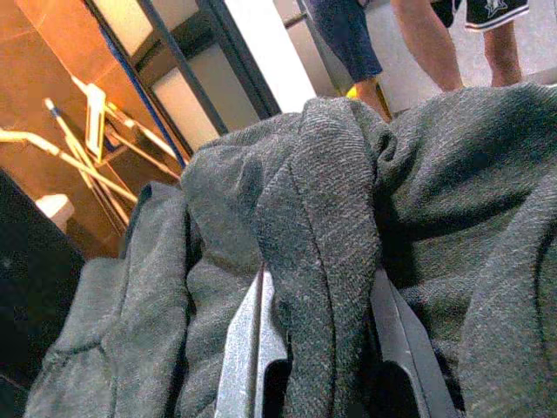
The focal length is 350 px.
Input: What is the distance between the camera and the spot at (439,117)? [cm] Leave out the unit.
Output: 9.7
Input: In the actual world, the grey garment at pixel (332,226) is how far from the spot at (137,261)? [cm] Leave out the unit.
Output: 9.4
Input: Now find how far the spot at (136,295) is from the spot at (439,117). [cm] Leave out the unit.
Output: 10.8
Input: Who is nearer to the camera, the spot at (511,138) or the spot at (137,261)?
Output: spot at (511,138)
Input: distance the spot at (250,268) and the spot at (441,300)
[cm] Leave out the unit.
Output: 5.4
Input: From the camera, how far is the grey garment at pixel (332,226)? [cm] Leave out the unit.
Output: 7.0
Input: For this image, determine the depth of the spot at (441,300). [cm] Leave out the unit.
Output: 8.6
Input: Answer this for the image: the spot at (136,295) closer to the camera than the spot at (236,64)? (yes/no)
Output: Yes
